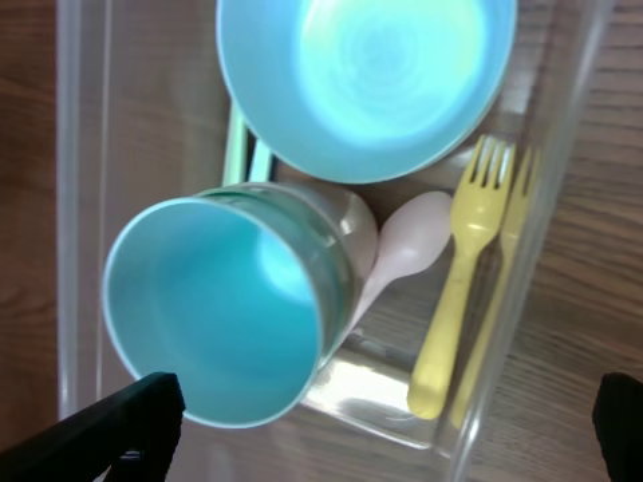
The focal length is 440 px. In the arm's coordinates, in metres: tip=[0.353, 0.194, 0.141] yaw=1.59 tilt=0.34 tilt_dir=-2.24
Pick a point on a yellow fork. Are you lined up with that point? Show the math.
Yellow fork: at (480, 201)
Going straight down, the gripper lands at: (455, 251)
Gap right in the image ≈ 0.012 m
Gap up in the image ≈ 0.027 m
Image right, in the arm's axes = (cos(yaw), sin(yaw)) = (cos(1.59), sin(1.59)) = (-0.019, 1.000)
Image up, in the arm's axes = (-sin(yaw), cos(yaw)) = (-1.000, -0.019)
Move = gap right × image right + gap up × image up = 0.012 × (-0.019, 1.000) + 0.027 × (-1.000, -0.019) = (-0.027, 0.011) m
Goal = tip + move = (0.353, 0.194) + (-0.027, 0.011) = (0.326, 0.205) m
Distance to move = √((-0.027)² + 0.011²) = 0.029 m
Lined up (within 0.02 m)? 0.029 ≥ 0.02, so no
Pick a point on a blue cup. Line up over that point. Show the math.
Blue cup: at (227, 293)
Going straight down, the gripper lands at: (455, 251)
Gap right in the image ≈ -0.085 m
Gap up in the image ≈ -0.006 m
Image right, in the arm's axes = (cos(yaw), sin(yaw)) = (cos(1.59), sin(1.59)) = (-0.019, 1.000)
Image up, in the arm's axes = (-sin(yaw), cos(yaw)) = (-1.000, -0.019)
Move = gap right × image right + gap up × image up = -0.085 × (-0.019, 1.000) + (-0.006) × (-1.000, -0.019) = (0.008, -0.085) m
Goal = tip + move = (0.353, 0.194) + (0.008, -0.085) = (0.361, 0.109) m
Distance to move = √(0.008² + (-0.085)²) = 0.085 m
Lined up before moving (within 0.02 m)? 0.085 ≥ 0.02, so no
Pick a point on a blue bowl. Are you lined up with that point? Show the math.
Blue bowl: at (363, 79)
Going straight down, the gripper lands at: (455, 251)
Gap right in the image ≈ -0.045 m
Gap up in the image ≈ 0.085 m
Image right, in the arm's axes = (cos(yaw), sin(yaw)) = (cos(1.59), sin(1.59)) = (-0.019, 1.000)
Image up, in the arm's axes = (-sin(yaw), cos(yaw)) = (-1.000, -0.019)
Move = gap right × image right + gap up × image up = -0.045 × (-0.019, 1.000) + 0.085 × (-1.000, -0.019) = (-0.084, -0.047) m
Goal = tip + move = (0.353, 0.194) + (-0.084, -0.047) = (0.269, 0.147) m
Distance to move = √((-0.084)² + (-0.047)²) = 0.096 m
Lined up (within 0.02 m)? 0.096 ≥ 0.02, so no
